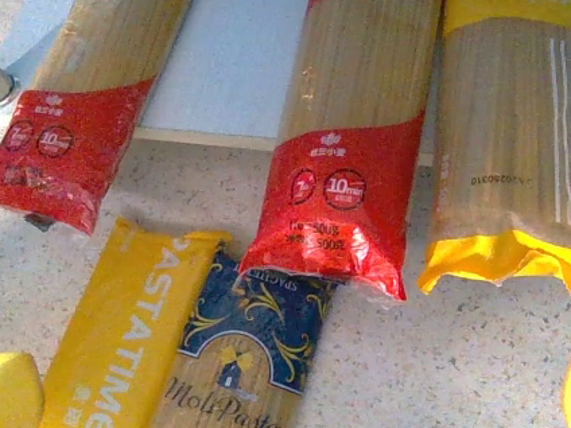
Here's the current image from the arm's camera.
Q1. Guess how far the surface at column 158, row 311 is from the lens. (in cm) Leave out the unit.
A1. 32.6

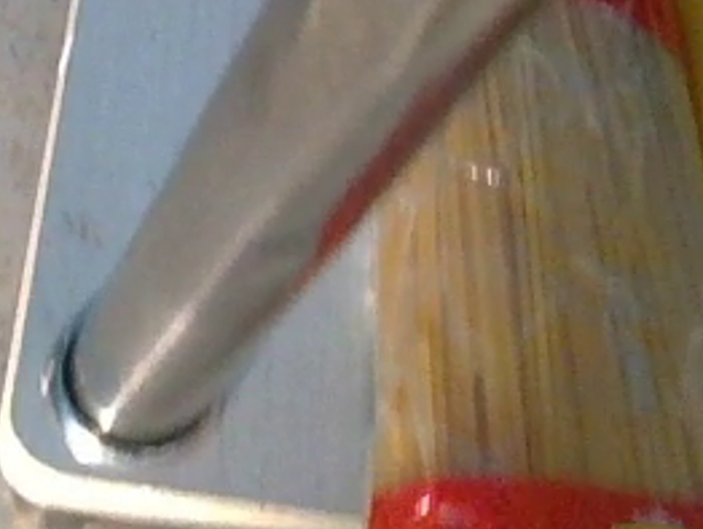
Q2. Guess how far the surface at column 336, row 71 is from the lens. (in cm) Leave out the unit.
A2. 9.7

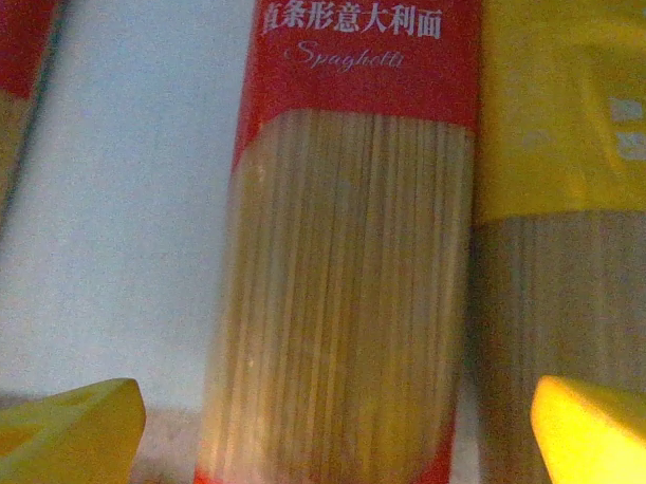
Q3. Guess how far the surface at column 460, row 94 is from the lens. (in cm) Leave out the unit.
A3. 13.4

